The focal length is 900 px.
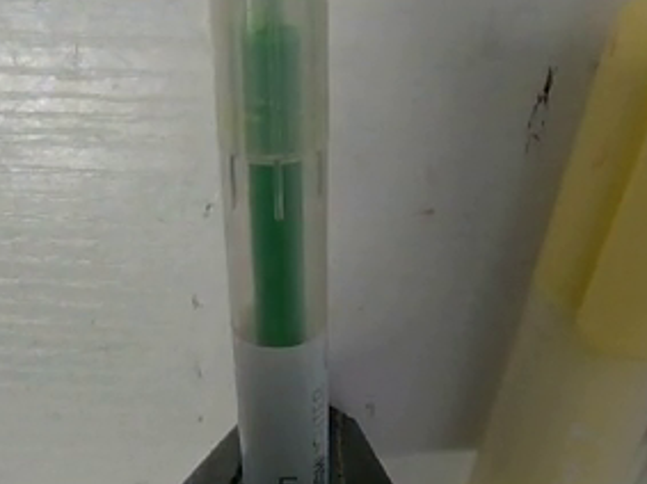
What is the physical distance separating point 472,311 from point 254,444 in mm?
44

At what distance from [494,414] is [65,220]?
0.071 meters

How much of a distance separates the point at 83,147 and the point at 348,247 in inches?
1.52

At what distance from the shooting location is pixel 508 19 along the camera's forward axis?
0.113m

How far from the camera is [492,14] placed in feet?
0.370

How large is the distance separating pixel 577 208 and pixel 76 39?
6.6cm

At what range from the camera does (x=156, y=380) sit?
14.1cm

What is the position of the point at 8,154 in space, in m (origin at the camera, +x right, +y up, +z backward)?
(-0.042, 0.012, -0.123)

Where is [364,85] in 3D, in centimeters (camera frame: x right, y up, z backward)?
(0.5, 2.0, -11.7)

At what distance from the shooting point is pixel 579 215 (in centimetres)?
11.5

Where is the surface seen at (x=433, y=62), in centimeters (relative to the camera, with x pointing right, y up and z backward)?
(1.4, 2.2, -11.6)

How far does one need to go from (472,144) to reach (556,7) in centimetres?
2.0

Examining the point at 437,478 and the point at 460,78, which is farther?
the point at 437,478

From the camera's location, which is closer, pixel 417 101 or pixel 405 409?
pixel 417 101

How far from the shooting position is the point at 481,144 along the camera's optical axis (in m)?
0.121

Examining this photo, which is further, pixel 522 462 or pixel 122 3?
pixel 522 462

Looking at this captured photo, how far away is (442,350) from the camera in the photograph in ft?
0.452

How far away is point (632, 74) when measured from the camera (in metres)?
0.105

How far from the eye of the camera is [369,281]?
0.132m

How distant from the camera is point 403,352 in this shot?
13.8cm
